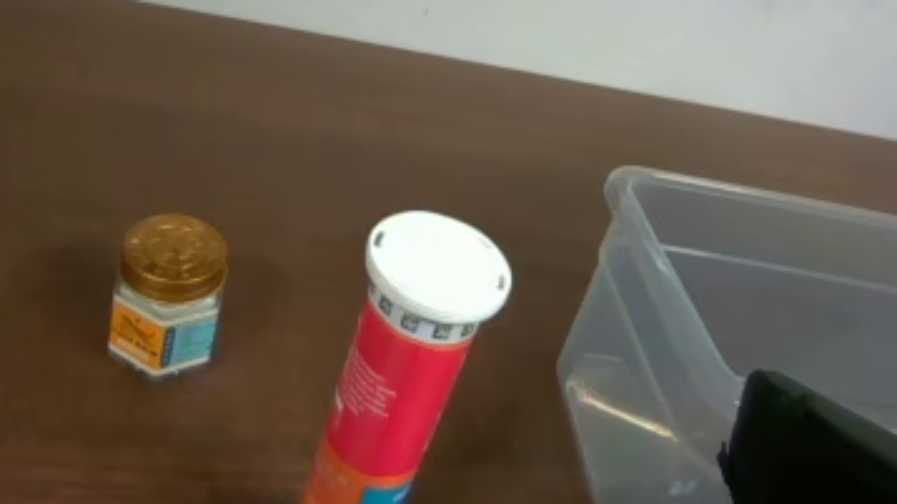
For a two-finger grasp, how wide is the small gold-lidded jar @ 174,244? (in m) 0.037
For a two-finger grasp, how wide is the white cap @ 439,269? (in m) 0.033
